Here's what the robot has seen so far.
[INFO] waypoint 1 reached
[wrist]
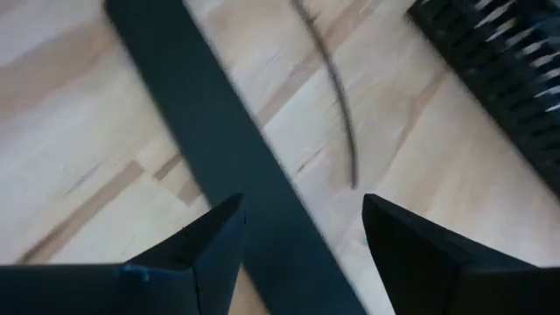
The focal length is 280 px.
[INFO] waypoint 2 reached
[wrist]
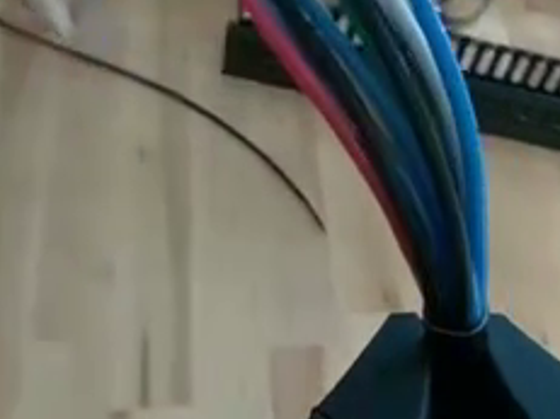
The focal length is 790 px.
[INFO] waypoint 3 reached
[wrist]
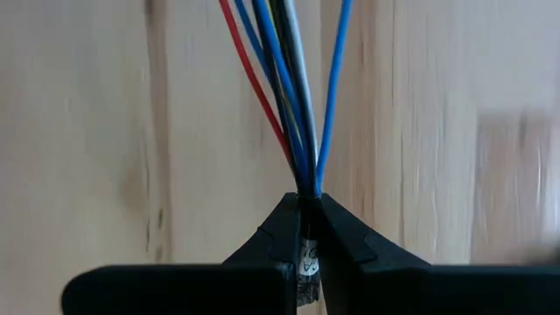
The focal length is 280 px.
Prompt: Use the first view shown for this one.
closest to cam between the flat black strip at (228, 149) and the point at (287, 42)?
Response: The flat black strip at (228, 149).

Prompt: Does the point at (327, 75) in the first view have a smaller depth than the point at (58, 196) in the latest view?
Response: No.

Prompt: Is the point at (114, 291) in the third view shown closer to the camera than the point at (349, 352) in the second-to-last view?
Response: Yes.

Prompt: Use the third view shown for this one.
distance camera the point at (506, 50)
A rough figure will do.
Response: 15 centimetres.

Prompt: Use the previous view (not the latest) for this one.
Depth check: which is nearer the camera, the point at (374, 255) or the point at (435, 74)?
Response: The point at (435, 74).

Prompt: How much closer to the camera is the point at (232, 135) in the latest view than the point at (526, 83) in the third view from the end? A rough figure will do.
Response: 8 centimetres.

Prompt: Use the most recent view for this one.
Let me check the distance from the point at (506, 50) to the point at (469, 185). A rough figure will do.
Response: 7 centimetres.

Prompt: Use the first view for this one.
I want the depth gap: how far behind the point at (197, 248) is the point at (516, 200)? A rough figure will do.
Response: 17 centimetres.

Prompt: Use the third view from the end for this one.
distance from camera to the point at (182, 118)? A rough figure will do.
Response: 18 centimetres.

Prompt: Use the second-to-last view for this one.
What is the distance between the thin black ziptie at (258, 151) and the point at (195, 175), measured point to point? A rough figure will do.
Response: 5 centimetres.

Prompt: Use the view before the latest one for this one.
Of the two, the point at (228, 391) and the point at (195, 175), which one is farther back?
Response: The point at (195, 175).

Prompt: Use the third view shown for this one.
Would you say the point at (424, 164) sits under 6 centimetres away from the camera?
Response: No.

